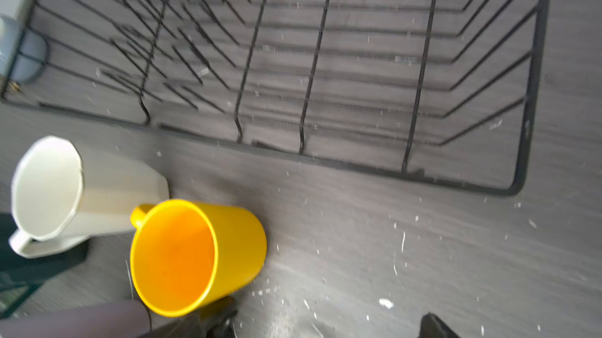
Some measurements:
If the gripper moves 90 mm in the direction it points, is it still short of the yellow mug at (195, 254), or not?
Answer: Yes
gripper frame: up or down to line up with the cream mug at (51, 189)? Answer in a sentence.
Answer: It's down.
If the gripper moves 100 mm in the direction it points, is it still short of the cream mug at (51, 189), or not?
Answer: Yes
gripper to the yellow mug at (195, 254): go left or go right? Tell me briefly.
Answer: The yellow mug at (195, 254)? left.
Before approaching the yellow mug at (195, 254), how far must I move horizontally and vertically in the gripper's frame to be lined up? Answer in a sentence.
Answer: You'd move 117 mm left and 97 mm down.
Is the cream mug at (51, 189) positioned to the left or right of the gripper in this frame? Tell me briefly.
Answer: Easy: left.
